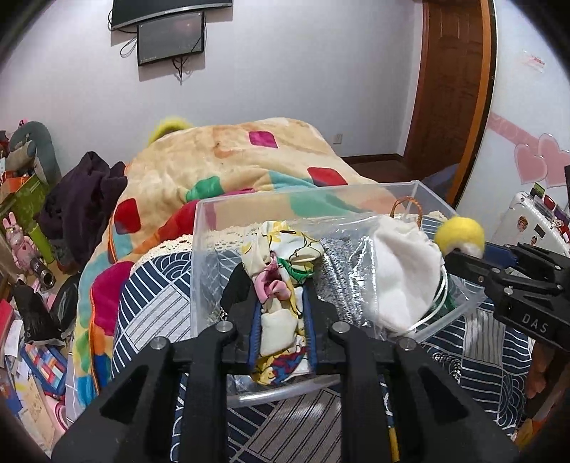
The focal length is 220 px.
Where in the image do you see a yellow-and-white felt ball, and how far from the camera (in cm)? Not visible? Then just say 'N/A'. -> (459, 231), 13.0 cm
